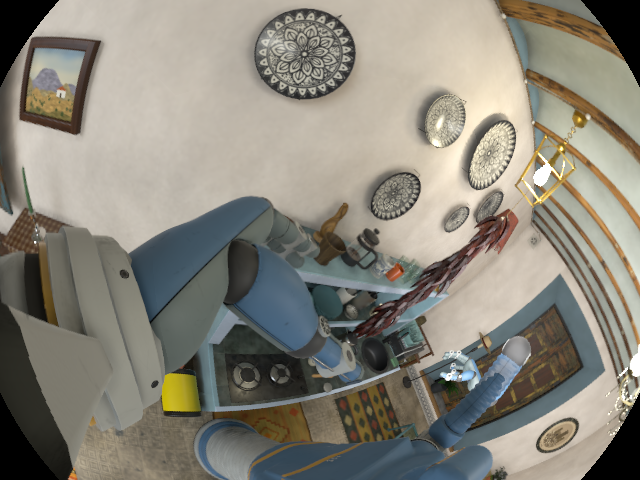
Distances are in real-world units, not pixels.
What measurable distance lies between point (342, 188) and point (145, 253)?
826mm

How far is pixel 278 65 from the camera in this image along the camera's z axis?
1.461 feet

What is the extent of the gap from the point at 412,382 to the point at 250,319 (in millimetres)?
3976

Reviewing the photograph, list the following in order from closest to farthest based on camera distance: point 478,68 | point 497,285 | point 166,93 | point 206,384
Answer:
point 166,93 → point 478,68 → point 206,384 → point 497,285

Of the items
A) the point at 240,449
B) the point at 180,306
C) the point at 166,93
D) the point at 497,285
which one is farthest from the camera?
the point at 497,285

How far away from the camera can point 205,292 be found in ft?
0.265

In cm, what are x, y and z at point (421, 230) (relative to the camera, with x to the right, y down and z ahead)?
(63.8, -6.0, 123.8)

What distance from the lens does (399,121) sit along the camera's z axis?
2.209 feet

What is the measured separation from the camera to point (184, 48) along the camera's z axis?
0.322 metres

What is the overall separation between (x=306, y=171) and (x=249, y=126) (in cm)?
26.5

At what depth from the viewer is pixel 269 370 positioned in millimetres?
1140

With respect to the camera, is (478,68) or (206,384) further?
(206,384)

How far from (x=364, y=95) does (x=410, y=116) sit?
0.704ft

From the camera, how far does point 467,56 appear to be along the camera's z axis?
18.58 inches

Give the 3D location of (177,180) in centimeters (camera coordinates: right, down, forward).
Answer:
(-49.8, -20.8, 61.1)

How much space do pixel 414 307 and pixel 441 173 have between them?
1.425 m

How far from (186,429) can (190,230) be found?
2019 mm

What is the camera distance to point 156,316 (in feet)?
0.191

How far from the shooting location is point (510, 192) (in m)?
1.250

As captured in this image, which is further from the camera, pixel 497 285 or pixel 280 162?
pixel 497 285

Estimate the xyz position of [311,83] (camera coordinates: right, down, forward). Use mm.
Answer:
(-25, -453, 503)

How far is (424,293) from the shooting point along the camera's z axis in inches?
35.25

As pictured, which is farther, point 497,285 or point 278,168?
point 497,285
